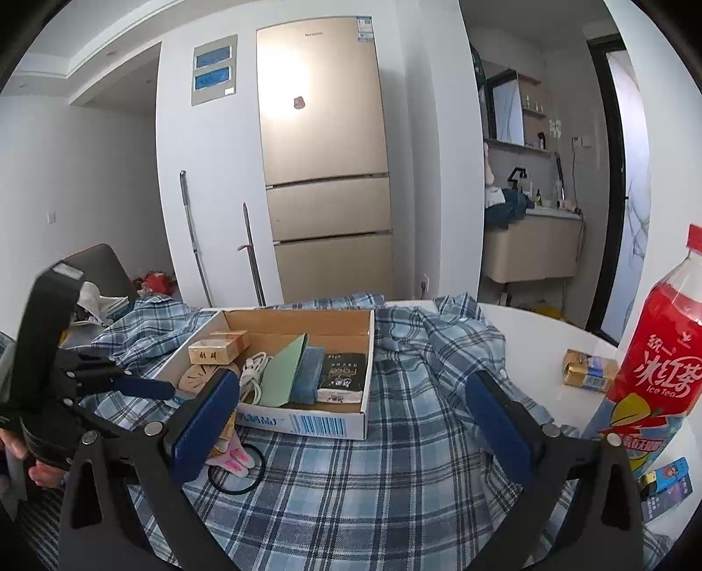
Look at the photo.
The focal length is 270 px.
Of the surface at (567, 377) and the surface at (341, 305), the one nearer the lens is the surface at (567, 377).
Of the surface at (572, 236) and the surface at (539, 169), the one nearer the lens is the surface at (572, 236).
Of the surface at (275, 270) and the surface at (349, 214), the one nearer the lens is the surface at (349, 214).
The estimated depth of the surface at (419, 222) from the camera is 5.1 feet.
distance from the surface at (572, 236) to the surface at (567, 377) is roughly 5.0 feet
